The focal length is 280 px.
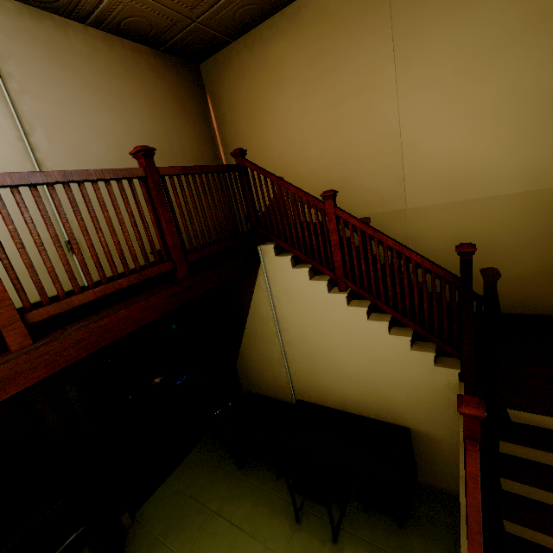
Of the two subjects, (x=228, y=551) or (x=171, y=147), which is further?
(x=171, y=147)

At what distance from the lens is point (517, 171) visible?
2996 millimetres

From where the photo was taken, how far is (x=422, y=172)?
11.3 feet

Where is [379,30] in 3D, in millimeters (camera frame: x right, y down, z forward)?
(1193, -2839, 3193)

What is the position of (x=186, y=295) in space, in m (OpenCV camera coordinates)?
(-0.79, 0.16, 2.43)

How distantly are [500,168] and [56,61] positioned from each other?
492cm

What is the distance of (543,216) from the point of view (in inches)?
118

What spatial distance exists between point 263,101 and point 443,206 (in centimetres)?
299

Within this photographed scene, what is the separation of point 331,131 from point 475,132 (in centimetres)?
169

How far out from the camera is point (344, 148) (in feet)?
12.5

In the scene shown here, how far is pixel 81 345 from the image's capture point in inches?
69.4

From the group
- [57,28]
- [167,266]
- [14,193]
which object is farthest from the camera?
[57,28]

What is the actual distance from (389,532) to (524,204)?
3.79 m

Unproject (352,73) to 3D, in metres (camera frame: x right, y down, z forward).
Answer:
(0.96, -2.54, 3.47)

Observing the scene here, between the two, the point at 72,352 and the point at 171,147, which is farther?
the point at 171,147

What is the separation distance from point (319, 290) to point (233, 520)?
2922 millimetres

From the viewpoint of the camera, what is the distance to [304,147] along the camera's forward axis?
4105mm

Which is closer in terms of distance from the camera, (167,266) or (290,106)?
(167,266)

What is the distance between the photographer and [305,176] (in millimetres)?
4254

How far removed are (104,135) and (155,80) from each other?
1.26 meters

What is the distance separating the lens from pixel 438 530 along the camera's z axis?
2.79 metres

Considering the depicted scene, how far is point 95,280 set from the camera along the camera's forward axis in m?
3.19

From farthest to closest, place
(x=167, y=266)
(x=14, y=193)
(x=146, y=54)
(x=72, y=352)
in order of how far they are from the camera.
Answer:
(x=146, y=54) > (x=167, y=266) > (x=72, y=352) > (x=14, y=193)
